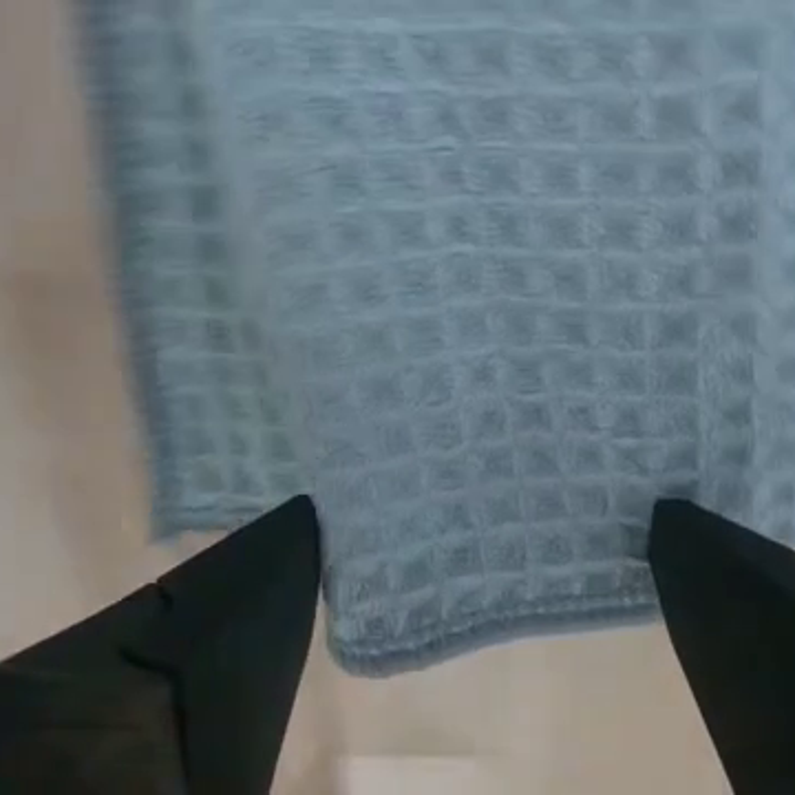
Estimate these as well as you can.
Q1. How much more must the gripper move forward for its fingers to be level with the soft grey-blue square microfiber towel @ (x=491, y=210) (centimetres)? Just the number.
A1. 0.7

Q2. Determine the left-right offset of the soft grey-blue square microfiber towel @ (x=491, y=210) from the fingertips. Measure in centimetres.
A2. left 0.3

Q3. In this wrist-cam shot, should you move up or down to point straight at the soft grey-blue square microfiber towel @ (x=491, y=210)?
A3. up

